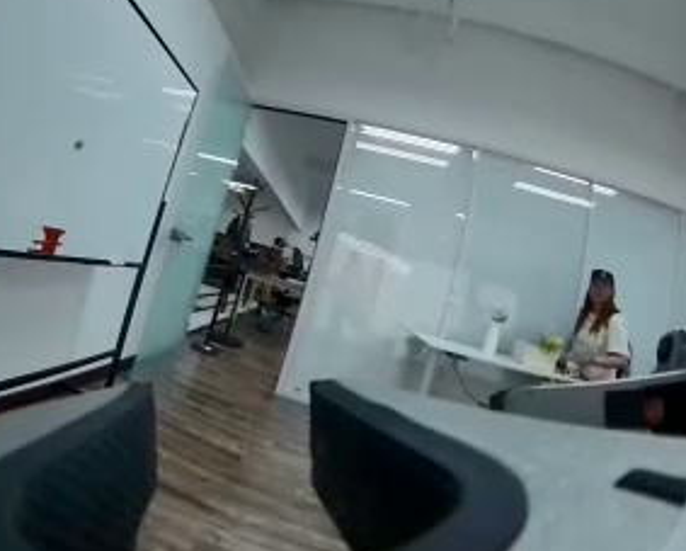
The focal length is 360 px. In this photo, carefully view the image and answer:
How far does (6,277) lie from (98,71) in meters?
0.852

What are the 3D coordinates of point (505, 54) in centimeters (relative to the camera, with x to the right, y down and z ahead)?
(160.5, -192.9, 302.8)

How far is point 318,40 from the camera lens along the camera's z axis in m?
2.978

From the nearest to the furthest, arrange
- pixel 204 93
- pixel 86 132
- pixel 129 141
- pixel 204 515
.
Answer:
pixel 86 132, pixel 129 141, pixel 204 515, pixel 204 93

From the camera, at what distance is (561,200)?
3.092 m

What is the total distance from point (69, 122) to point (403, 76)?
2919 millimetres

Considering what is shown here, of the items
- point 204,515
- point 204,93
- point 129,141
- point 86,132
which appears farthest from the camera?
point 204,93

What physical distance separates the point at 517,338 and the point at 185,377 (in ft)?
8.645

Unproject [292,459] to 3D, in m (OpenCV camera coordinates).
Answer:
(-0.242, 1.042, 2.004)

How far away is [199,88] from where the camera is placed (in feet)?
6.691

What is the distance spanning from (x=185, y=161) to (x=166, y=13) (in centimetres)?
95.5

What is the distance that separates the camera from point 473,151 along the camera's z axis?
307.2cm

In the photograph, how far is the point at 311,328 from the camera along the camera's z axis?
9.904 feet

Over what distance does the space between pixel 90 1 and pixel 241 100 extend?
2.215 meters

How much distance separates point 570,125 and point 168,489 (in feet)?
12.832

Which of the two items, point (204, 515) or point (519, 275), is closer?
point (204, 515)

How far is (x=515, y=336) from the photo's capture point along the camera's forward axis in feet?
10.120

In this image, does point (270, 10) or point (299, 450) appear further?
point (270, 10)

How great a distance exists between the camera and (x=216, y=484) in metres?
1.518

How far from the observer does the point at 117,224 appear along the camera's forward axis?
120.1 centimetres

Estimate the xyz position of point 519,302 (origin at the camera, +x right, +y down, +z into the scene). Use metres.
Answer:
(1.462, 0.243, 3.084)

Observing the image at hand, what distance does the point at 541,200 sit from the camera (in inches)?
121.45

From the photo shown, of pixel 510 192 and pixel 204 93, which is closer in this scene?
pixel 204 93
